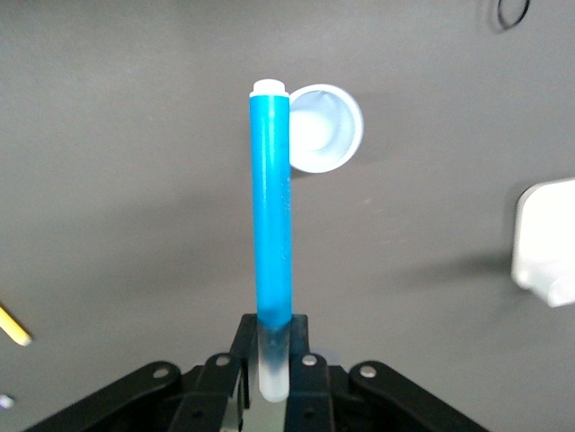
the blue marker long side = 13.5 centimeters.
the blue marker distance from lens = 12.5 centimeters.
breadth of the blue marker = 1.4 centimeters.
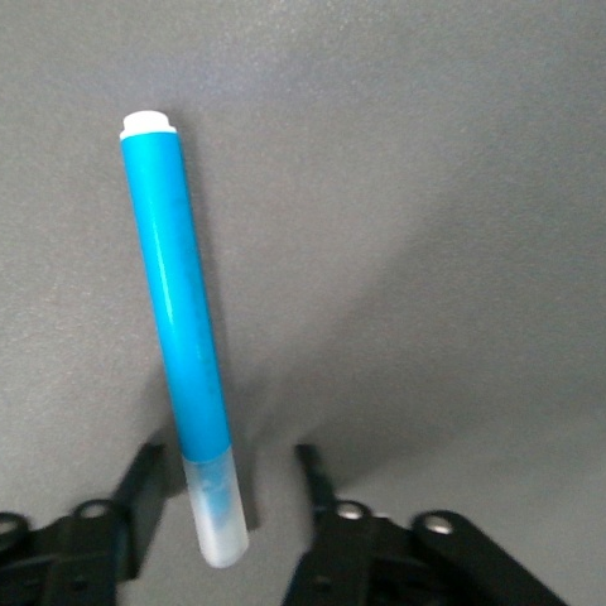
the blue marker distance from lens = 12.5 centimeters.
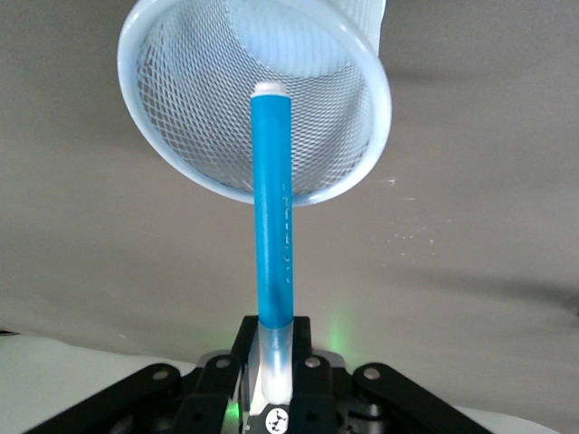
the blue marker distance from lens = 12.5 centimeters.
